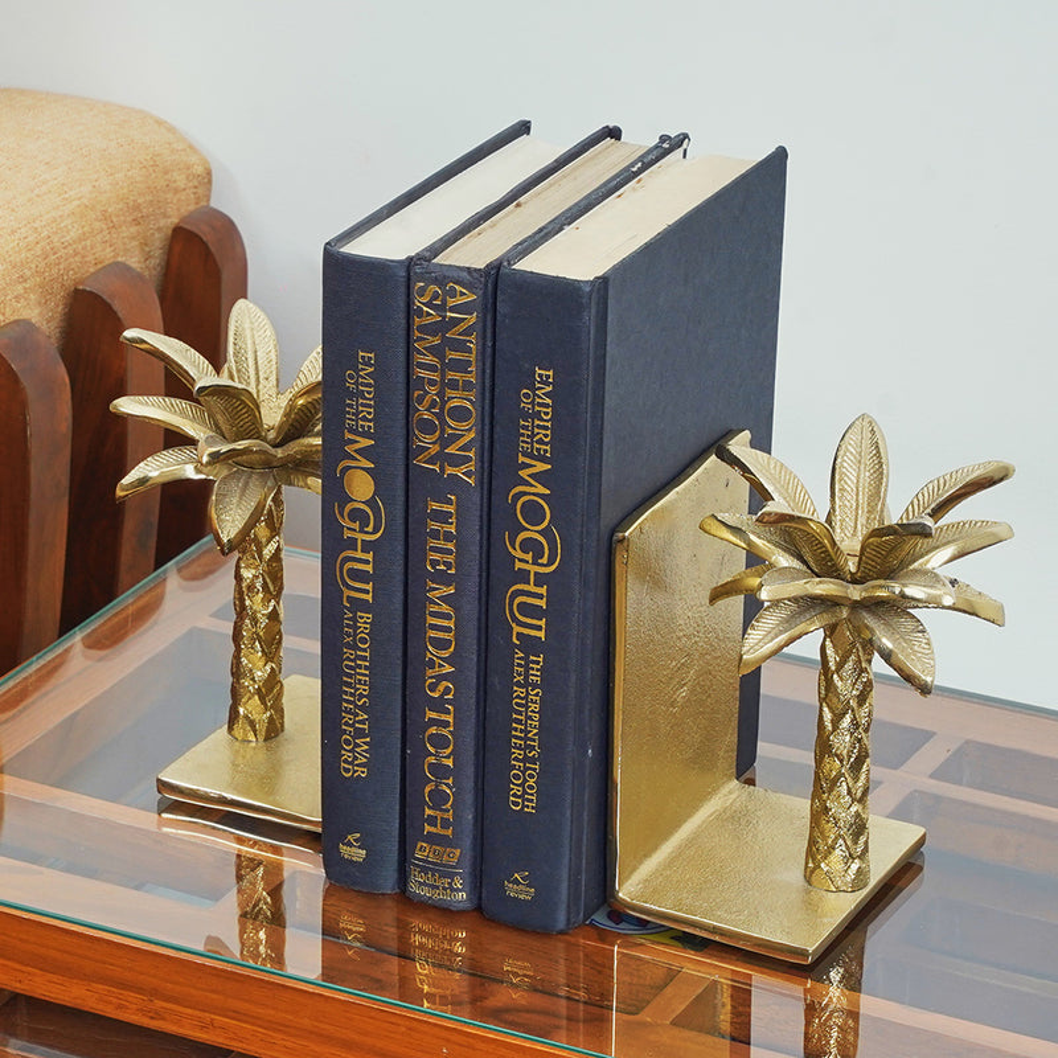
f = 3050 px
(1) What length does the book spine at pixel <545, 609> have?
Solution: About 22.6 centimeters
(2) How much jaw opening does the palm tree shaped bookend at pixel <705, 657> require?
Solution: About 11.4 centimeters
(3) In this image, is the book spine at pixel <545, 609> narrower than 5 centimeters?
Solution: Yes
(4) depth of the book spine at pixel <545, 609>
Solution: About 106.5 centimeters
